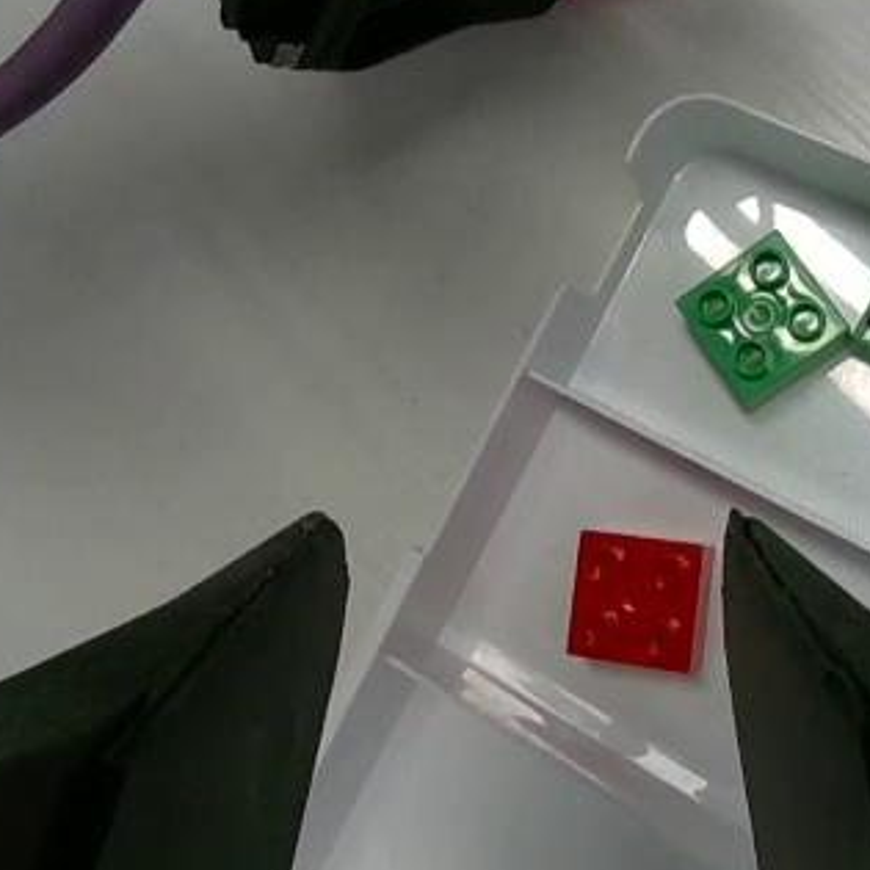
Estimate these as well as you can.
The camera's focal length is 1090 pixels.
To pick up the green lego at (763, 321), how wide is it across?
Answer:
The green lego at (763, 321): about 3.2 cm.
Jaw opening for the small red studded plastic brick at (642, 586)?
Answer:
Somewhere near 3.2 cm.
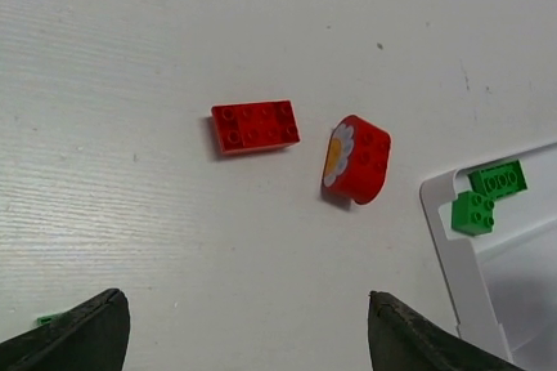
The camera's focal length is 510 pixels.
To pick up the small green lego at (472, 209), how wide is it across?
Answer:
The small green lego at (472, 209): about 3.6 cm.
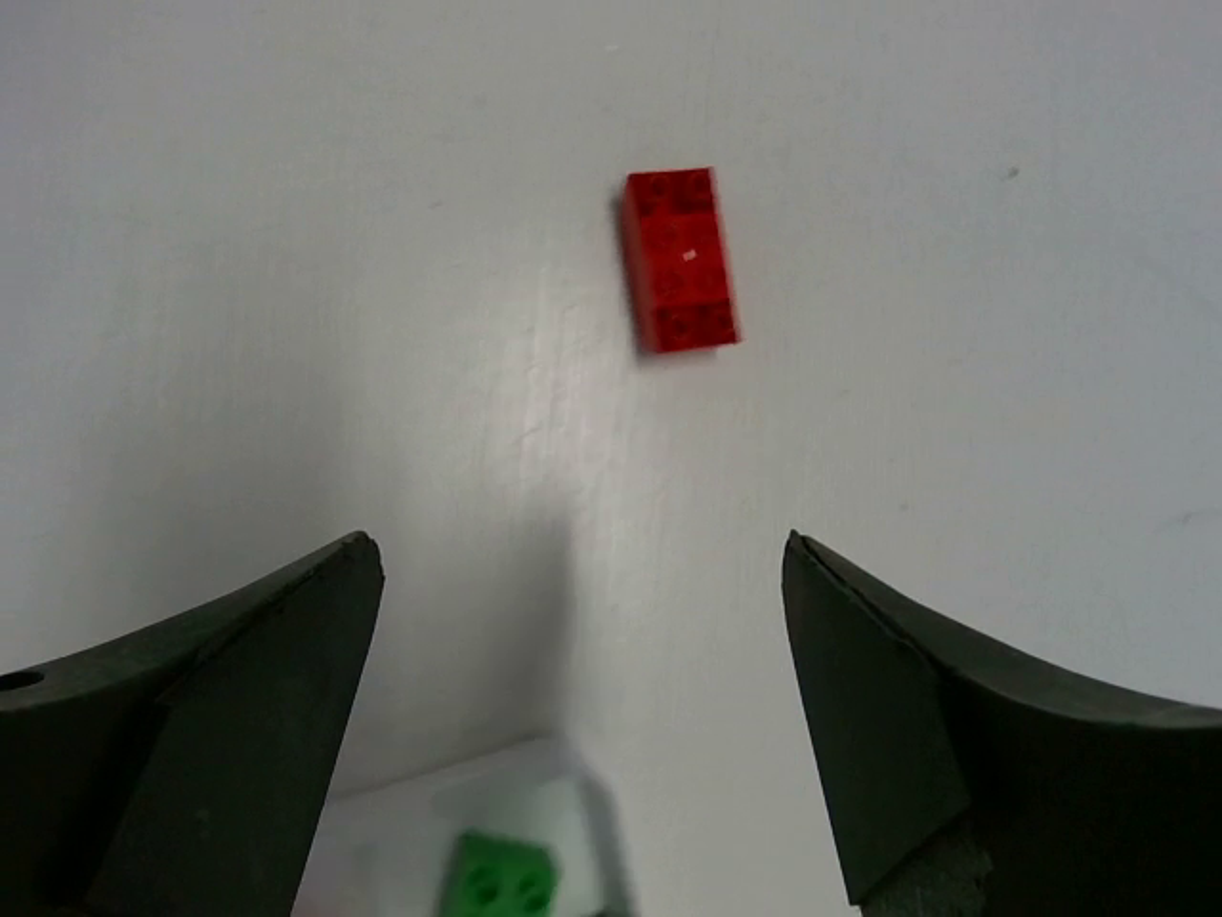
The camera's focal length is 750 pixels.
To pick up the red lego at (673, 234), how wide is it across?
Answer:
The red lego at (673, 234): about 3.5 cm.
